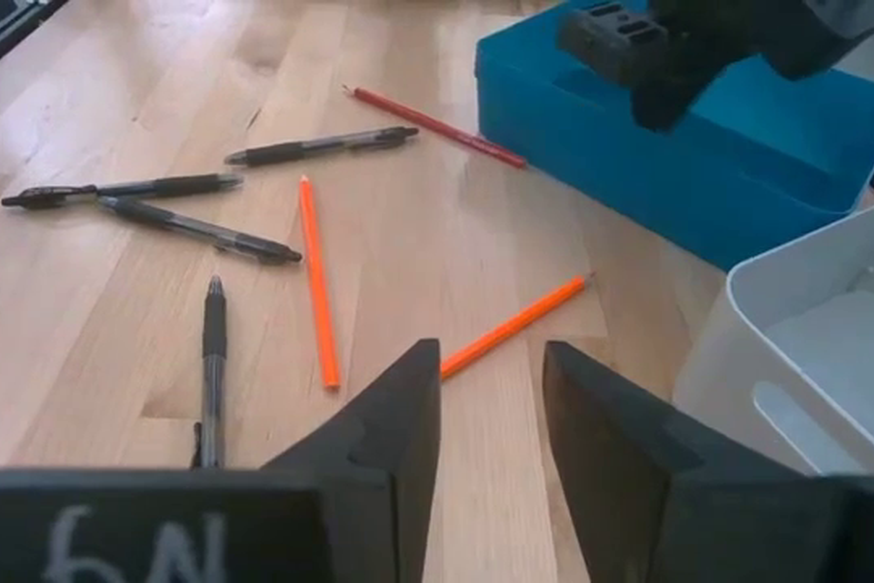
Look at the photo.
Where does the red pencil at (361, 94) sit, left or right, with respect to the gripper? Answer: Left.
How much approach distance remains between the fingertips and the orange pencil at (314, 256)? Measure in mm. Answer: 206 mm.
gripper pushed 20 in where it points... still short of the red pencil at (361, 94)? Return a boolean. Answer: False
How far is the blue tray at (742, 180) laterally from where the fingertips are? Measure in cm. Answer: Right: 15.7 cm.
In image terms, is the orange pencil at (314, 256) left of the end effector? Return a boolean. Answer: True
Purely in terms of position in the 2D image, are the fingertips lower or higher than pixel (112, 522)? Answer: Higher.
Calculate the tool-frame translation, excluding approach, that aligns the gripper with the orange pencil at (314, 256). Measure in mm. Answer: Left: 86 mm / down: 36 mm.
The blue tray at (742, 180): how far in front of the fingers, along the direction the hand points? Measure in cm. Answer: 19.7 cm.
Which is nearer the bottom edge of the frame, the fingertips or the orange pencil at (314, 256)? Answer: The fingertips.
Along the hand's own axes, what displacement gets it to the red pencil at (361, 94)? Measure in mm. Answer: Left: 77 mm / up: 54 mm / forward: 370 mm.
